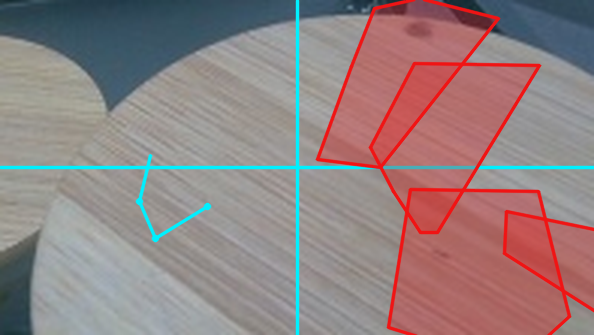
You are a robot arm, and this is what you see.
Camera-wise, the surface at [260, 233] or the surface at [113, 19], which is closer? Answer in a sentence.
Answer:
I'd say the surface at [260, 233].
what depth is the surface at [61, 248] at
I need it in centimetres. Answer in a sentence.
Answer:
The depth is 7.2 centimeters.
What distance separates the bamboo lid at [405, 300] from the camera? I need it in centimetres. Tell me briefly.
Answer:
6.8 centimeters.
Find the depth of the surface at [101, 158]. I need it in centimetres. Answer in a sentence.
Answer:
I'd say 8.0 centimeters.
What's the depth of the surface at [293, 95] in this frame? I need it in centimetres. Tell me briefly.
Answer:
Roughly 8.7 centimeters.
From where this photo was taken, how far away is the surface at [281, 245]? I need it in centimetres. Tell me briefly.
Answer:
7.2 centimeters from the camera.
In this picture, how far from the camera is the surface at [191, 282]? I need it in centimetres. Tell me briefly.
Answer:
About 6.9 centimeters from the camera.
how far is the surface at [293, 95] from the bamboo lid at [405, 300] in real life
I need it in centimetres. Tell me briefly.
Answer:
Somewhere around 3.2 centimeters.
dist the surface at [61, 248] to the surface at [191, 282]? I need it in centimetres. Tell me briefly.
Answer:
Approximately 1.5 centimeters.
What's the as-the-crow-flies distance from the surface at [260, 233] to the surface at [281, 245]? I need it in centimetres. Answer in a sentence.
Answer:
The distance is about 0.3 centimeters.
